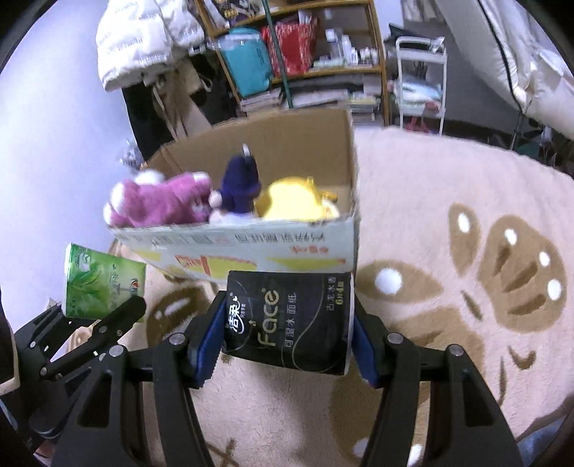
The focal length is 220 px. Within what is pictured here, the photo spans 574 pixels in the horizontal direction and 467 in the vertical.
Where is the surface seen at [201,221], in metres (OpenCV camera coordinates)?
(-0.080, -0.016, 0.198)

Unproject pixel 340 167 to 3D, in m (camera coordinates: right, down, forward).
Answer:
(0.064, -0.083, 0.246)

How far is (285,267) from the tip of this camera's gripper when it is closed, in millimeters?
41

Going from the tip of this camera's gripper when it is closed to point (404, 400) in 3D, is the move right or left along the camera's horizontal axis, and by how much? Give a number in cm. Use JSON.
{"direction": "right", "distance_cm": 3.3}

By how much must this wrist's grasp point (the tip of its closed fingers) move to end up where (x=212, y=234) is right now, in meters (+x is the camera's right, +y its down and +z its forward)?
(-0.050, -0.039, 0.012)

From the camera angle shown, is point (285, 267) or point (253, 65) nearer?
point (285, 267)

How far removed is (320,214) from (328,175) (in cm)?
9.5

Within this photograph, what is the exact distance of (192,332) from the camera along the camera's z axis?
0.08 meters

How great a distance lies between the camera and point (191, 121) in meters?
0.90

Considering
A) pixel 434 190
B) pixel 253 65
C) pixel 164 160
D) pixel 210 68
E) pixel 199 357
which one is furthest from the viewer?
pixel 210 68

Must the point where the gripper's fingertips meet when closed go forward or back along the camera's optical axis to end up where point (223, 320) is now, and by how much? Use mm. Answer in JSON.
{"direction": "back", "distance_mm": 28}

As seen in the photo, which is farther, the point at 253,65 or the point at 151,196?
the point at 253,65

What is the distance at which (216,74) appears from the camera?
2.899ft

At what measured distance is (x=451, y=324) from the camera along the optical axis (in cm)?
14.6

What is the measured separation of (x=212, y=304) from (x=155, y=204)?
0.10 m

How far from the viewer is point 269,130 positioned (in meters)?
0.22

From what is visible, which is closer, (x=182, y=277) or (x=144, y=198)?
(x=144, y=198)

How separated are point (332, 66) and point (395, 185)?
80.4 cm

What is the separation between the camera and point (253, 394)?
6.34 inches

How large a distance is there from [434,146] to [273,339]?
0.38 meters

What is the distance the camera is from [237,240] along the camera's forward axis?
144 mm

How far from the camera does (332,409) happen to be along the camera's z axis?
5.44 inches

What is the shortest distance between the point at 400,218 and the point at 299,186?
123mm

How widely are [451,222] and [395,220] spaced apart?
72 mm

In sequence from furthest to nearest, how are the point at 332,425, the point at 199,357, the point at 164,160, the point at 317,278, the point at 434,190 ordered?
the point at 164,160, the point at 434,190, the point at 332,425, the point at 317,278, the point at 199,357

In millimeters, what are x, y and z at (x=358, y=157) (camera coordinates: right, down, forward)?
(111, -124, 311)

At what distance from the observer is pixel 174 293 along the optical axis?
0.804 feet
